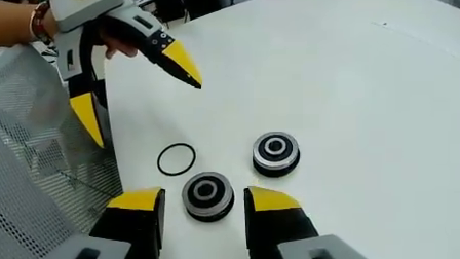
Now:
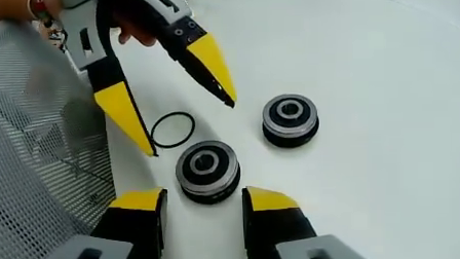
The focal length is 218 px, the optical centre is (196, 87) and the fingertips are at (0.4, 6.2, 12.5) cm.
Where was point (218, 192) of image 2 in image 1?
[217, 213]
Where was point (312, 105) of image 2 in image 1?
[294, 141]
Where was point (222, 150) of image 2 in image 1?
[219, 180]
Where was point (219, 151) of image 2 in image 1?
[216, 181]
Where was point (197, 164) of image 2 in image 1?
[199, 191]
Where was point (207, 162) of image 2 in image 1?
[208, 190]
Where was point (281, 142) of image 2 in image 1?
[268, 173]
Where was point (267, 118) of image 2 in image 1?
[256, 153]
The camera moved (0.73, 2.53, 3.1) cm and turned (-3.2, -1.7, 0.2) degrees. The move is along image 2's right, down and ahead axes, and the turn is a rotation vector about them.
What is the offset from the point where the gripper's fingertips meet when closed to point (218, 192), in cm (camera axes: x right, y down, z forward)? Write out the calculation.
Same point in image 1: (217, 213)
Lens distortion: too large to triangulate
Estimated depth ≈ 12.0 cm
Right of the camera ≈ 1.3 cm
Down from the camera ≈ 6.3 cm
From the fingertips = (right, down, depth) − fingertips = (1.3, 6.3, 12.0) − (0.4, 6.2, 12.5) = (0.9, 0.1, -0.5) cm
Between the fingers? yes
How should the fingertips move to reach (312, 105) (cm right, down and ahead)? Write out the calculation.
Same point in image 1: (294, 141)
Lens distortion: too large to triangulate
Estimated depth ≈ 14.6 cm
Right of the camera ≈ 8.7 cm
Down from the camera ≈ 1.4 cm
From the fingertips = (right, down, depth) − fingertips = (8.7, 1.4, 14.6) − (0.4, 6.2, 12.5) = (8.3, -4.8, 2.1) cm
Between the fingers? no
